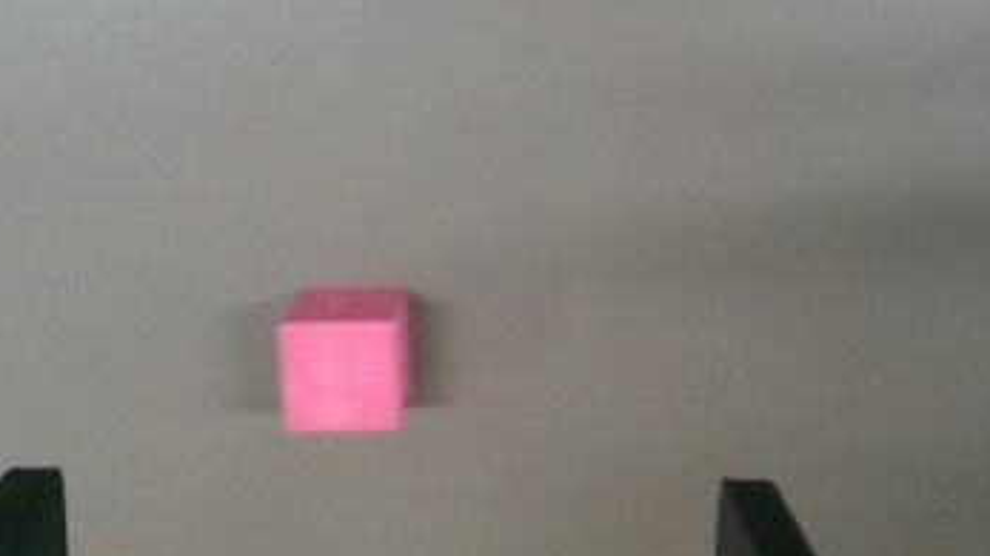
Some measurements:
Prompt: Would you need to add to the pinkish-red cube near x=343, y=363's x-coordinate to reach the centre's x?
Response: yes

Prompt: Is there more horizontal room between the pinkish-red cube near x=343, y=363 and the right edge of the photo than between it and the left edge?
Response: yes

